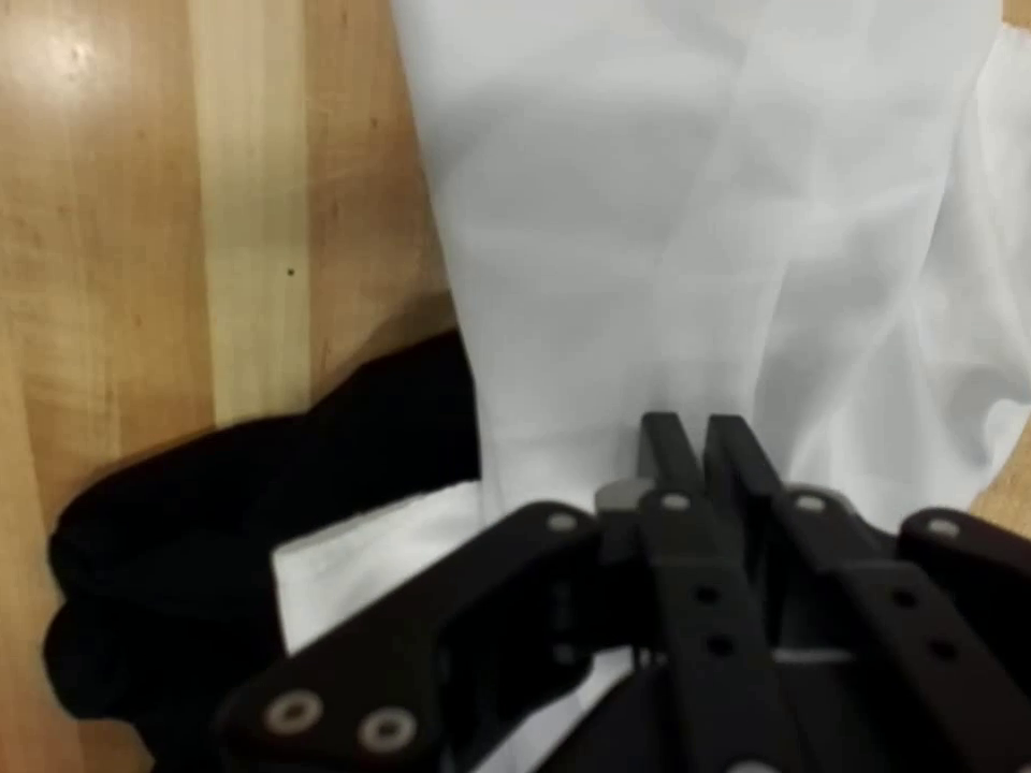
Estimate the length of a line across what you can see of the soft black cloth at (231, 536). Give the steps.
True size ≈ 12.9 cm
Edge pixels: (75, 715), (391, 355)
Size in pixels = sqrt((391 - 75)^2 + (715 - 355)^2) = 479 px
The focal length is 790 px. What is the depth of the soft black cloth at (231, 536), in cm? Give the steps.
Depth = focal length * true size / size in pixels = 790 * 12.9 / 479 = 21.3 cm
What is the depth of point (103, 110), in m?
0.191
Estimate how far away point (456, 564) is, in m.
0.107
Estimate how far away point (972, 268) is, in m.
0.198
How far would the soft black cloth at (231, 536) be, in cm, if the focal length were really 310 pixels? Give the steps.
Depth = focal length * true size / size in pixels = 310 * 12.9 / 479 = 8.3 cm
